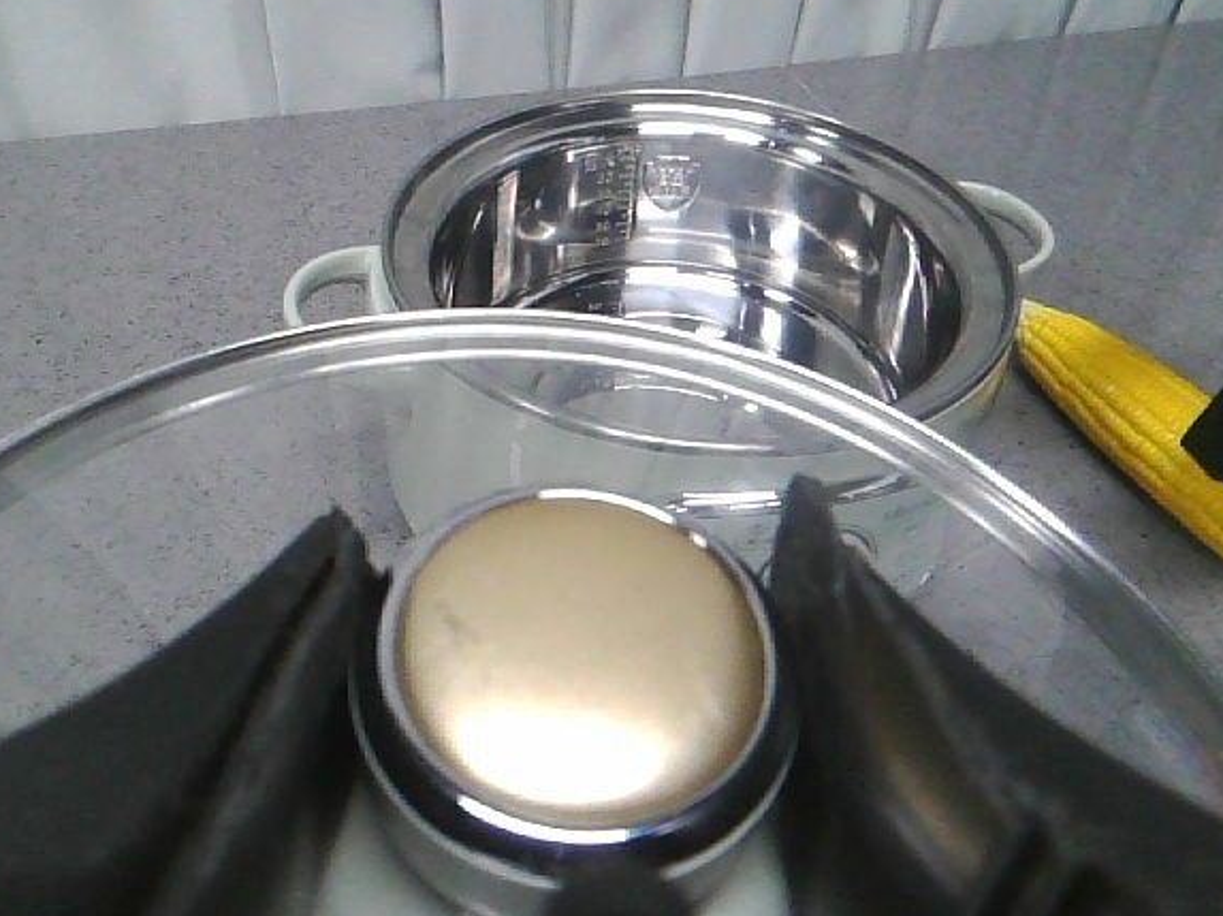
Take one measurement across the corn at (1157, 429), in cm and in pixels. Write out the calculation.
Real span ~ 5.0 cm
Endpoints: (1123, 466), (1198, 387)
Span in the image = sqrt((1198 - 1123)**2 + (466 - 387)**2) = 109 px
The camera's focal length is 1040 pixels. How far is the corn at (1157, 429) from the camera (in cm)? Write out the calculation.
Distance = focal length * real span / span in the image = 1040 * 5.0 / 109 = 47.7 cm
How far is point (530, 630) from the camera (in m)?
0.100
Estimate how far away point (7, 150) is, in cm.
67.5
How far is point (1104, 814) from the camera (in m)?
0.069
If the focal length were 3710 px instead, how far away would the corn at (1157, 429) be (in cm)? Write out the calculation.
Distance = focal length * real span / span in the image = 3710 * 5.0 / 109 = 170.2 cm
